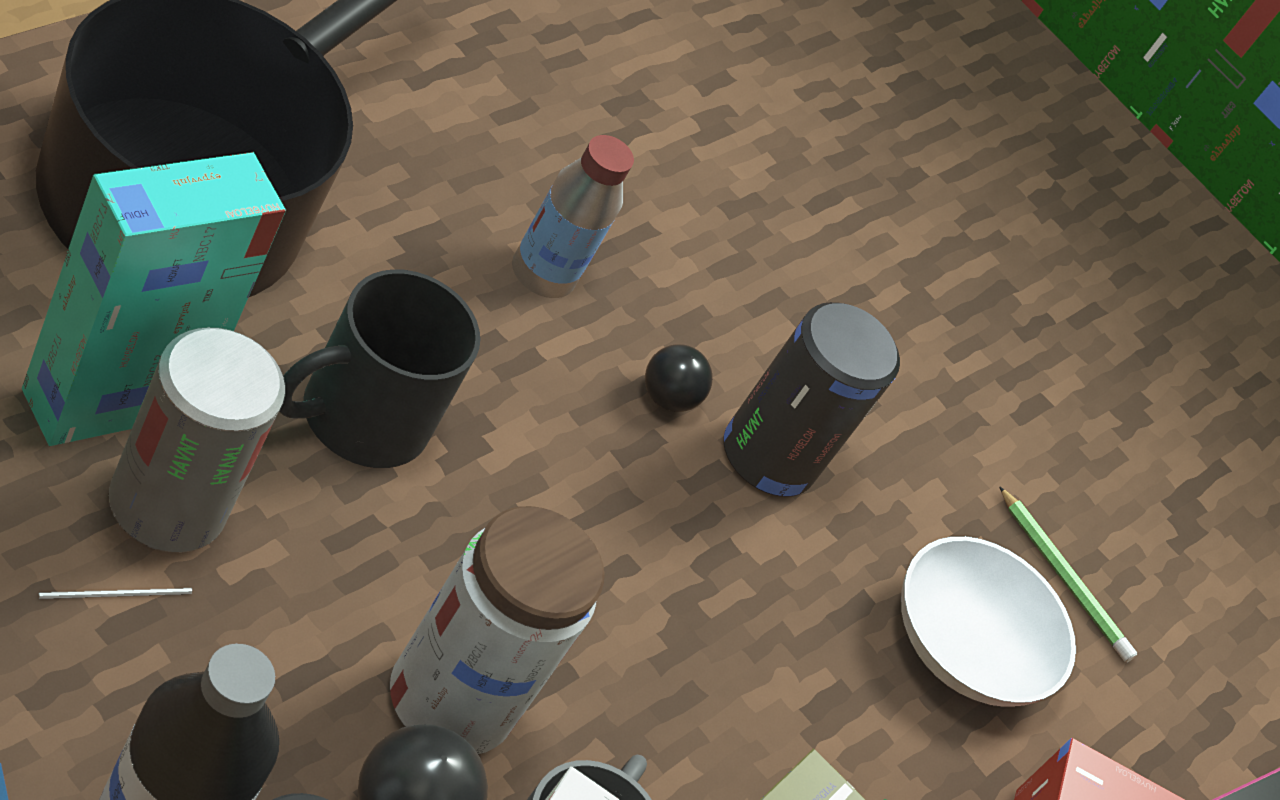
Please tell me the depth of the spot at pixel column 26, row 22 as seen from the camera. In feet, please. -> Roughly 8ft.
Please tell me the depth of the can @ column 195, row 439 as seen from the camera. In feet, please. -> Roughly 4ft.
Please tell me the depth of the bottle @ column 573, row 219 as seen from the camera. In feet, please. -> Roughly 5ft.
